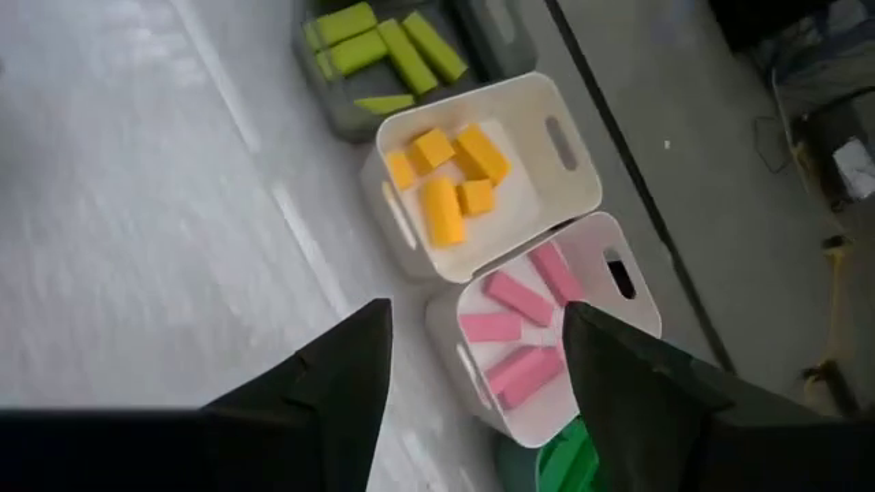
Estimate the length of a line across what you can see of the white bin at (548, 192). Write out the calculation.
Physical size ≈ 20.8 cm
Opposite edges: (381, 223), (575, 126)
Size in pixels = sqrt((575 - 381)^2 + (223 - 126)^2) = 217 px
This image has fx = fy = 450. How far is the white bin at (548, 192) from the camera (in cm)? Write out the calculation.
Depth = focal length * physical size / size in pixels = 450 * 20.8 / 217 = 43.1 cm
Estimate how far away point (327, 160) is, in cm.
39.3
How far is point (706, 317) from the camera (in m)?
1.868
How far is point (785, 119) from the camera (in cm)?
247.1
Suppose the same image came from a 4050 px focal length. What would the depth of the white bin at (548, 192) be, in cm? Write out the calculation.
Depth = focal length * physical size / size in pixels = 4050 * 20.8 / 217 = 388.2 cm
